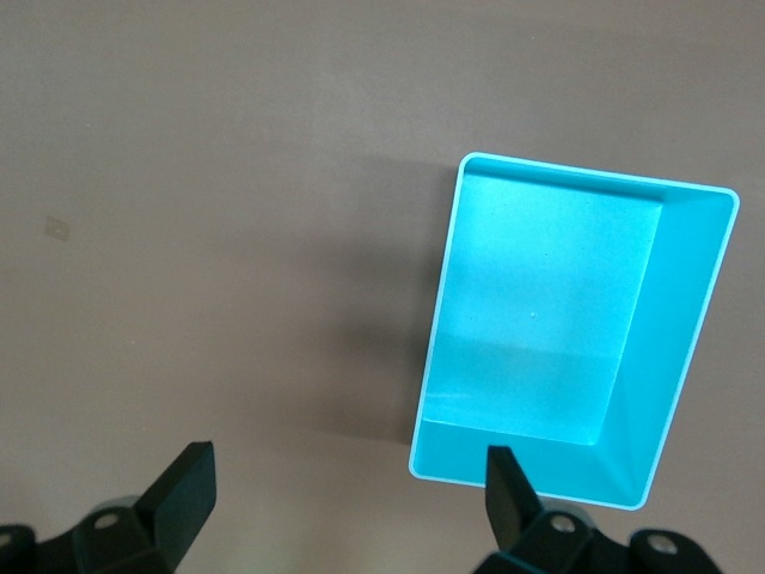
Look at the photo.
the blue box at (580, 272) forward offset from the jaw tips along the gripper's pointing direction (centimetres) ... 35
EE-frame vertical error the blue box (centimetres; positive means down) ... -4
lateral move to align with the blue box (centimetres; use signs: + is right) ... 23
